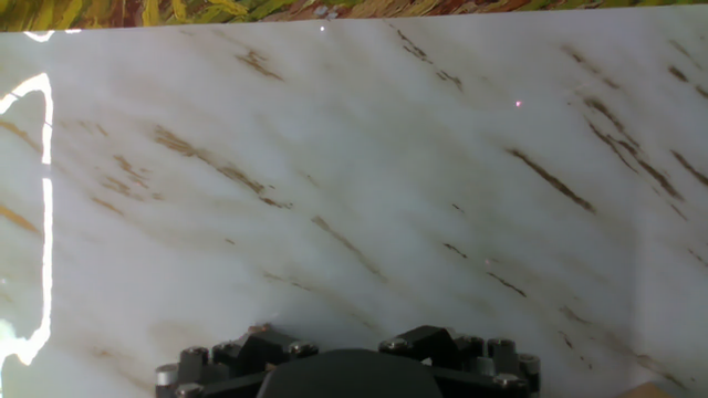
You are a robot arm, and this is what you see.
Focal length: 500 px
### In three-dimensional space, how far apart are the spot at (570, 32) and the spot at (514, 289)?
22.4 cm.

### How much distance separates the camera from the spot at (362, 207)?
42.5 cm.

### At what distance from the camera does the spot at (514, 289) appear?
42.6 cm.

### What is the distance between the camera and the spot at (570, 32)?
42.8 cm.

### Depth estimate for the spot at (77, 51), please.
42.1 cm.

### Quick sanity check: the spot at (354, 51) more than 20 cm out from the camera?
Yes.

